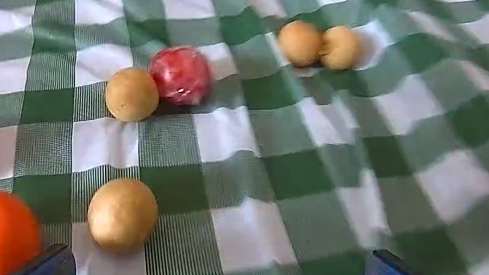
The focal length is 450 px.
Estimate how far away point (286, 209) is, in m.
0.179
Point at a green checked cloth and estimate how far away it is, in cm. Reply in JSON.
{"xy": [285, 164], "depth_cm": 19.7}
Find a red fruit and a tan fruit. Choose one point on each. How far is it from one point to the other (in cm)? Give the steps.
Red fruit: pixel (180, 76), depth ≈ 20.9 cm
Tan fruit: pixel (133, 93), depth ≈ 20.1 cm
Gap across the image ≈ 2.3 cm
Depth gap = 20.9 − 20.1 = 0.8 cm
Distance = √(gap across the image² + depth gap²) = √(2.3² + 0.8²) = 2.4 cm
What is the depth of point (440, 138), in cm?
20.3
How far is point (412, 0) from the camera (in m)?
0.275
